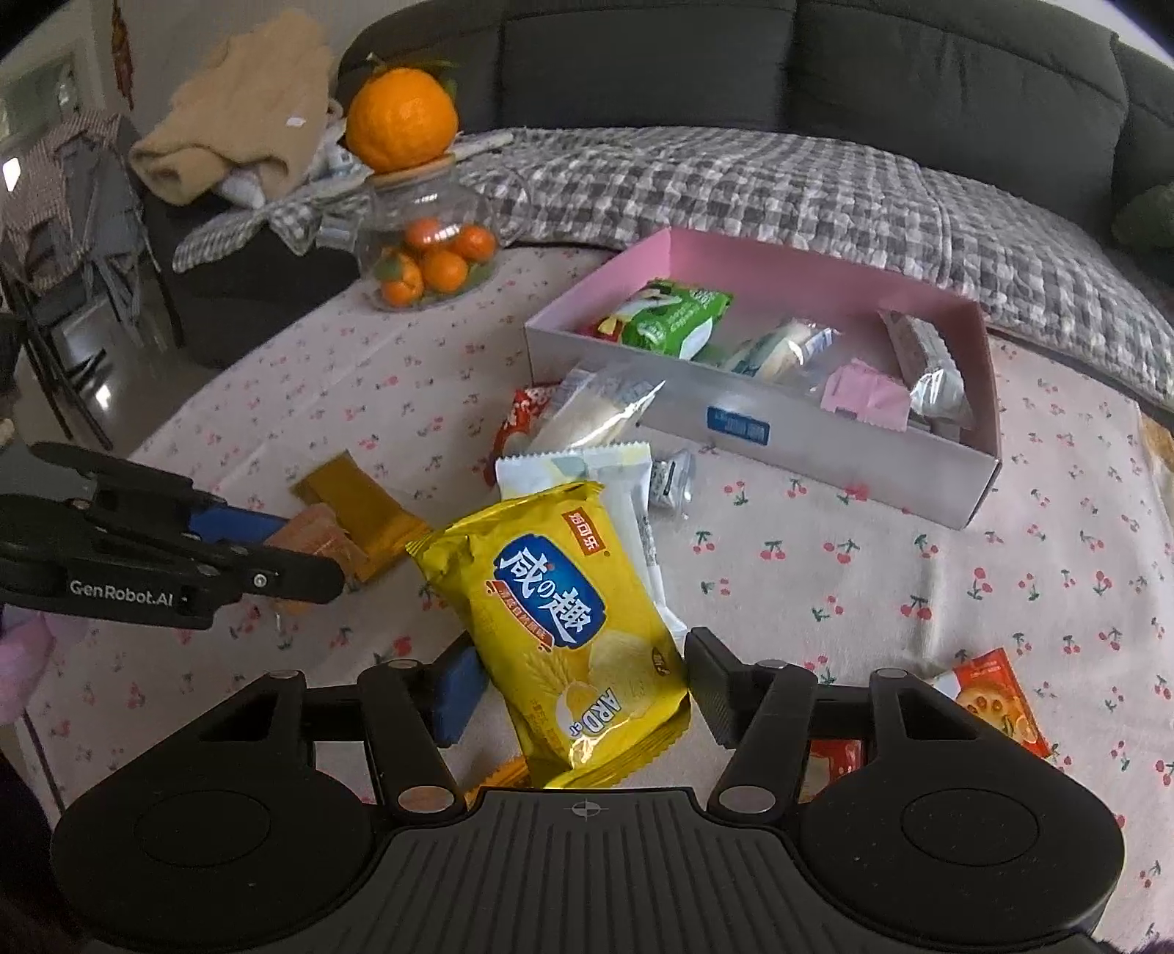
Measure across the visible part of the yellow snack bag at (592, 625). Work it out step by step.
Actual size ≈ 4.2 cm
Endpoints: (490, 673), (649, 599)
Size in pixels = √((649 − 490)² + (673 − 599)²) = 175 px
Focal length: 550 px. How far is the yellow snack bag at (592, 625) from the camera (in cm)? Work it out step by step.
Depth = focal length × actual size / size in pixels = 550 × 4.2 / 175 = 13.2 cm
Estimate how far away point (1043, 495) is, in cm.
22.5
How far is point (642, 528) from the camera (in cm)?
20.1
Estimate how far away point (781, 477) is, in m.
0.249
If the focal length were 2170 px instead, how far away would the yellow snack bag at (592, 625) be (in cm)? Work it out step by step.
Depth = focal length × actual size / size in pixels = 2170 × 4.2 / 175 = 52.1 cm
